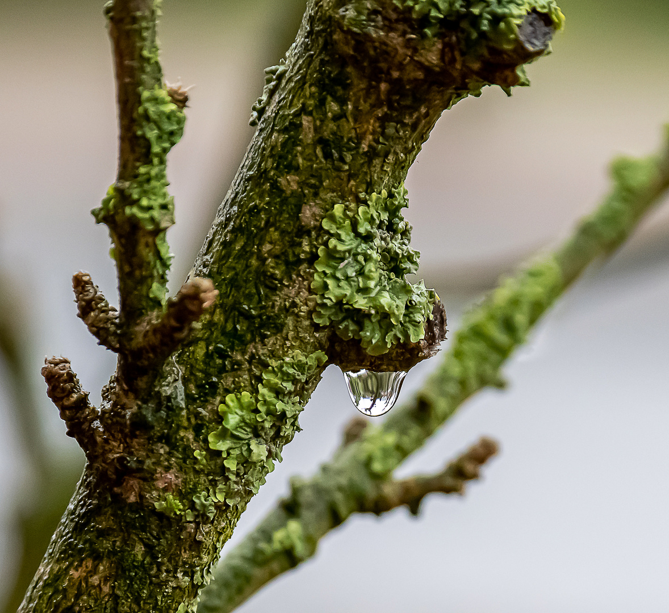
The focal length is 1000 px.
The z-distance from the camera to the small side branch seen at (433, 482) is 100 mm.
